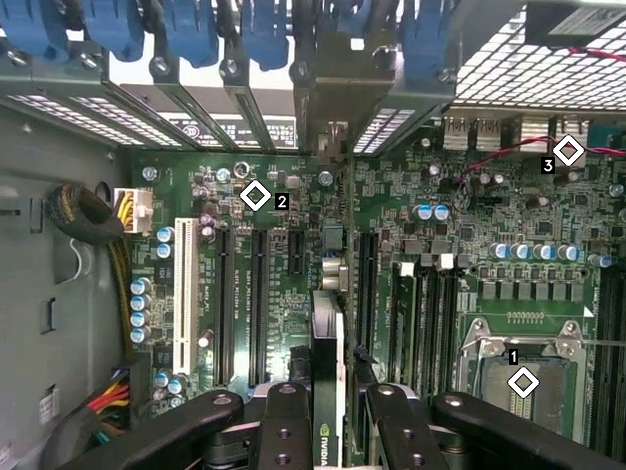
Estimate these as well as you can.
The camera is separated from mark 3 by 192 mm.
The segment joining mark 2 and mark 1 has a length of 192 mm.
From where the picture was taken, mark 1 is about 226 mm away.
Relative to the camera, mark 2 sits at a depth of 220 mm.
